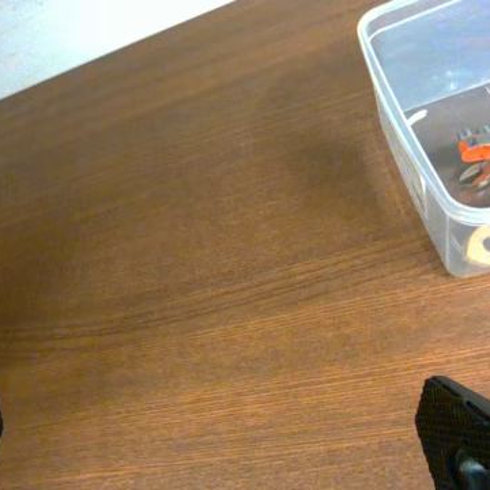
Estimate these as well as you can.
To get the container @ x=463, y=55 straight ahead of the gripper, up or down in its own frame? Up.
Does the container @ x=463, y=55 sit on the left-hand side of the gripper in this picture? No.
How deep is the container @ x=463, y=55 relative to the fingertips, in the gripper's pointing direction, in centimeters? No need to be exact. 30 cm.
